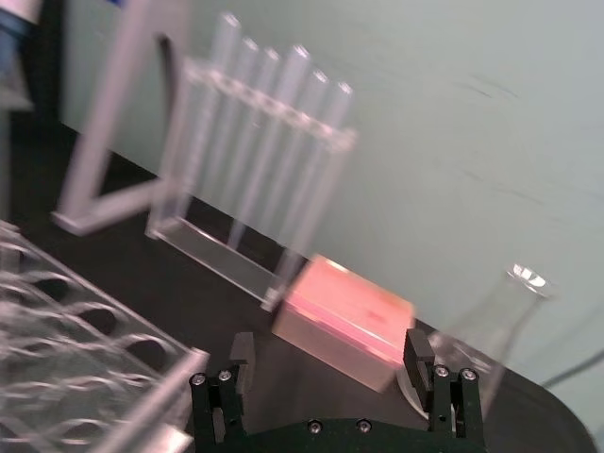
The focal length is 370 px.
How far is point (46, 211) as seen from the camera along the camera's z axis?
0.39 metres

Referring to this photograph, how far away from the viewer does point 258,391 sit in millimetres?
290

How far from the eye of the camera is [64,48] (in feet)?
2.66

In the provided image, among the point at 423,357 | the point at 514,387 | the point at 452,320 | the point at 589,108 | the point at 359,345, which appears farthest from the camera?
the point at 452,320

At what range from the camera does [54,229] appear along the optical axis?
0.37m

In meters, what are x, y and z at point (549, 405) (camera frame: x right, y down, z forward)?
(0.278, 0.199, 0.412)

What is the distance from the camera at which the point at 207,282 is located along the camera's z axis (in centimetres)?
37.4

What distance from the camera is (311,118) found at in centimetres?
31.5

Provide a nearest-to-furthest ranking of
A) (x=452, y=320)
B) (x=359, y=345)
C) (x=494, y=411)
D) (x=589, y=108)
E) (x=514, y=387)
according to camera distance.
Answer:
(x=359, y=345) < (x=494, y=411) < (x=514, y=387) < (x=589, y=108) < (x=452, y=320)

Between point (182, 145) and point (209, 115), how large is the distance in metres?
0.04

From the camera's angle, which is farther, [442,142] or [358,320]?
[442,142]

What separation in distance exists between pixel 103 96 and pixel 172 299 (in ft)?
0.63

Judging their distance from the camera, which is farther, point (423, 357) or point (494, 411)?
point (494, 411)

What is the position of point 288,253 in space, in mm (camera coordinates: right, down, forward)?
(-12, 25, 355)

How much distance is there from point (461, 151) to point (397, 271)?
0.28m

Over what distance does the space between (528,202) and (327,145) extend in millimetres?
522

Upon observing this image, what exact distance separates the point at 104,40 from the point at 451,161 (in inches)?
30.53

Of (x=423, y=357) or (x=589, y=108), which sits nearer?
(x=423, y=357)

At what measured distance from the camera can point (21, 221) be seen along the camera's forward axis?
36.6cm

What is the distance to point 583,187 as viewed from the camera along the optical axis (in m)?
0.62

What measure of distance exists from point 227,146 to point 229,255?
44.3 cm

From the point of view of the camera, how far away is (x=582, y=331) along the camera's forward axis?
719mm

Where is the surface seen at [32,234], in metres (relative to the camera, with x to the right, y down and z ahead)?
(-0.261, 0.007, 0.358)
